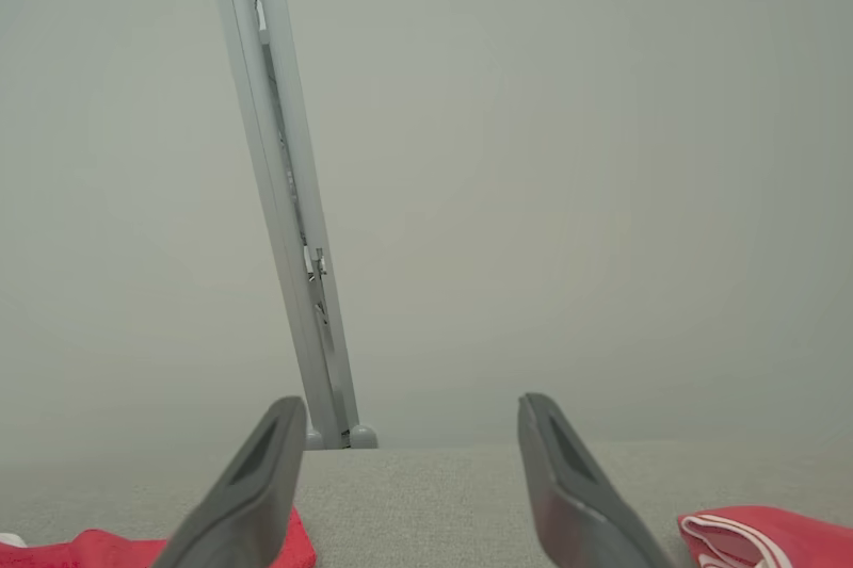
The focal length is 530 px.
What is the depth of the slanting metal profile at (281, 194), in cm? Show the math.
True span: about 7.4 cm
Endpoints: (260, 199), (317, 188)
Apparent span = sqrt((317 - 260)^2 + (199 - 188)^2) = 58 px
Depth = focal length * true span / apparent span = 530 * 7.4 / 58 = 67.6 cm
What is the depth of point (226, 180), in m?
0.665
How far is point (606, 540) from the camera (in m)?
0.069
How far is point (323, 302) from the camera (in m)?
0.707
